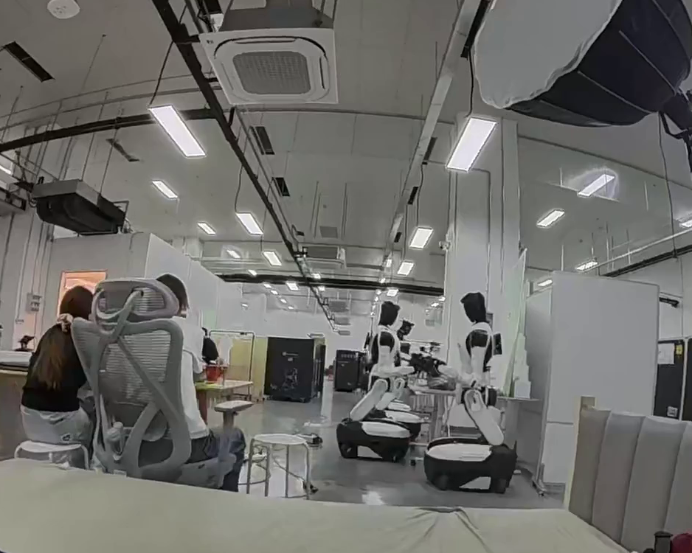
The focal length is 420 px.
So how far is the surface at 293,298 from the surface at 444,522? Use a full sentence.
The surface at 293,298 and the surface at 444,522 sit about 7241 mm from each other.
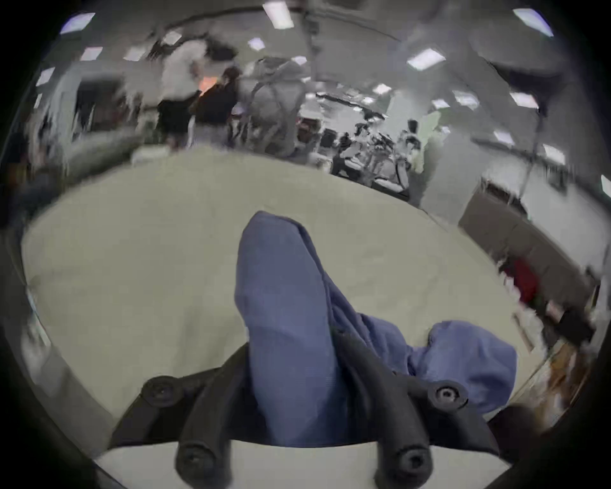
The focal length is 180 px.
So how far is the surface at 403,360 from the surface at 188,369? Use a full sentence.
The surface at 403,360 and the surface at 188,369 sit about 227 mm from each other.
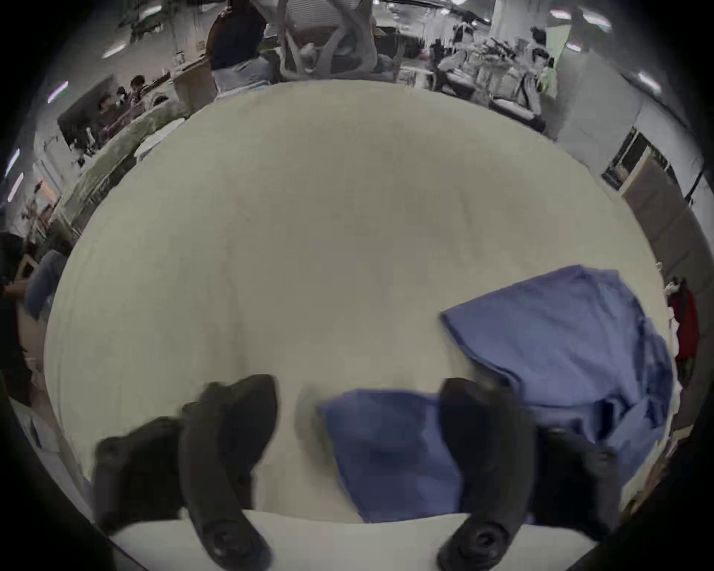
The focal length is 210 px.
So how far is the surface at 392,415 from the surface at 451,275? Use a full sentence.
The surface at 392,415 and the surface at 451,275 sit about 113 mm from each other.
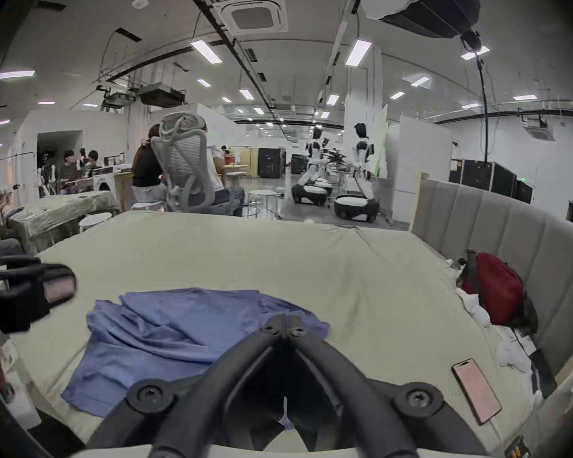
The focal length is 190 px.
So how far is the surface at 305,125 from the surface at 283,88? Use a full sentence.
The surface at 305,125 and the surface at 283,88 sit about 1841 mm from each other.
